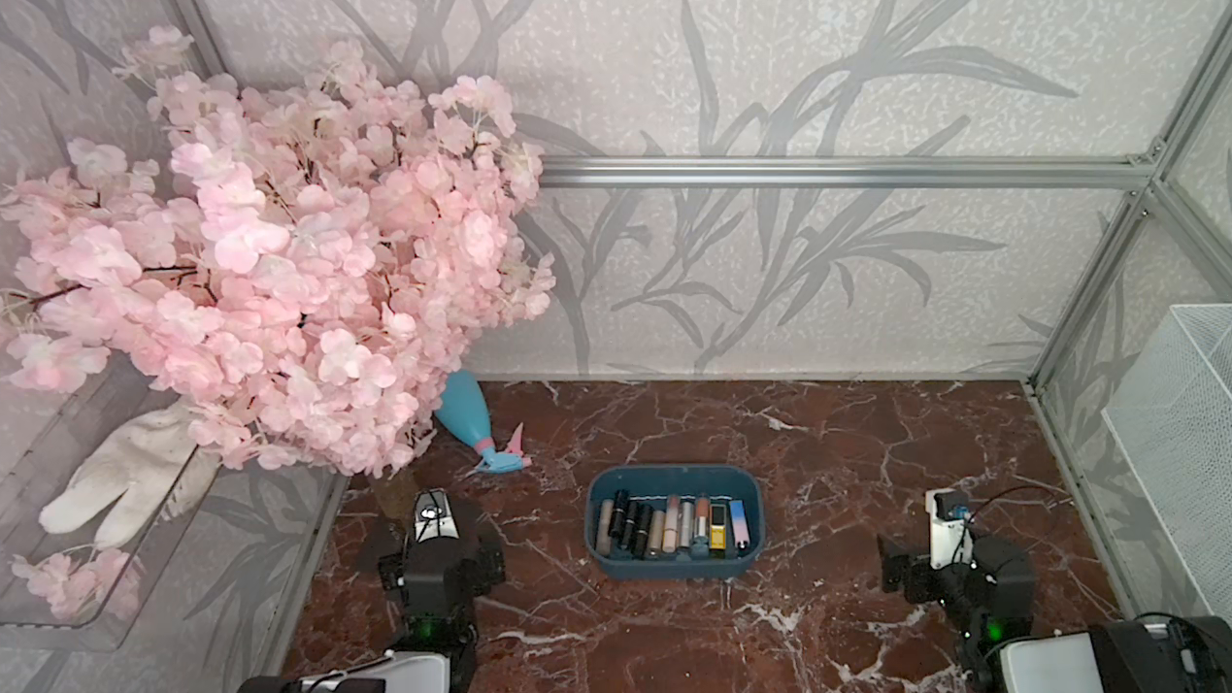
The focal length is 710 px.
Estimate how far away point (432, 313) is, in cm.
63.7
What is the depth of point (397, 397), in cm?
66.0
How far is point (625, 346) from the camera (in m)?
1.229
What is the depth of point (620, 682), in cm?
89.8
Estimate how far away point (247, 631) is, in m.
0.954
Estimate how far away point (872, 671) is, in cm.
90.8
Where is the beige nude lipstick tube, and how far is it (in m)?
(603, 544), 1.006 m
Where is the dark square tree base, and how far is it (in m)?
(389, 552), 0.854 m
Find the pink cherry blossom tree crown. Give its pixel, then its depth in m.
(334, 314), 0.648 m
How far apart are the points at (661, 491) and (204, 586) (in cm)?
59.4
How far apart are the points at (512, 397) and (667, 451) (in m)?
0.290
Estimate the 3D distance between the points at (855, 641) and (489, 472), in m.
0.590
